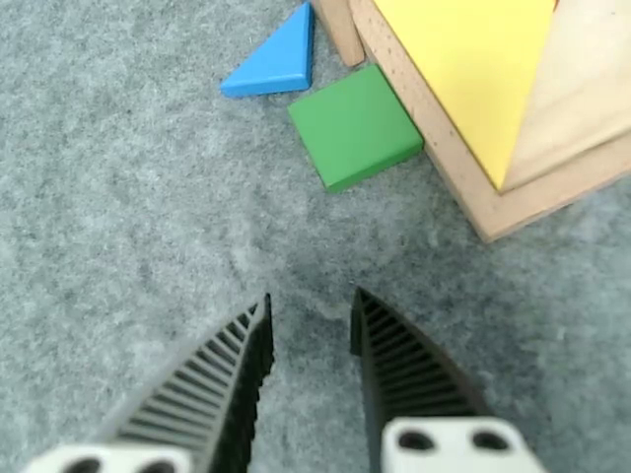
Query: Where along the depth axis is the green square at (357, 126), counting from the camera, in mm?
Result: 149 mm
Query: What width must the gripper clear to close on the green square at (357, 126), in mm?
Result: 34 mm
